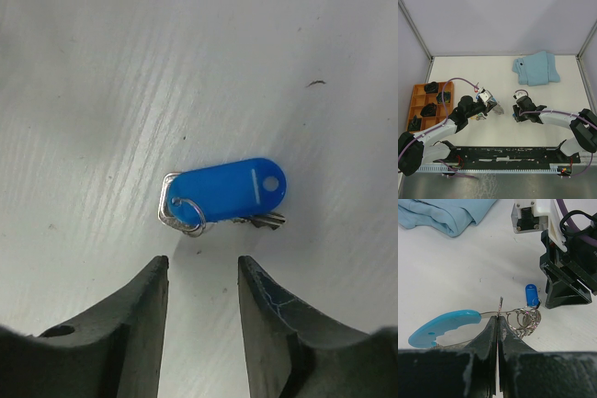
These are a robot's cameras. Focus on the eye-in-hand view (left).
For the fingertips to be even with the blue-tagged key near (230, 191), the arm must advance 16 mm.
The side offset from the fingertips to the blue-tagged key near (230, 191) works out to 11 mm to the right.
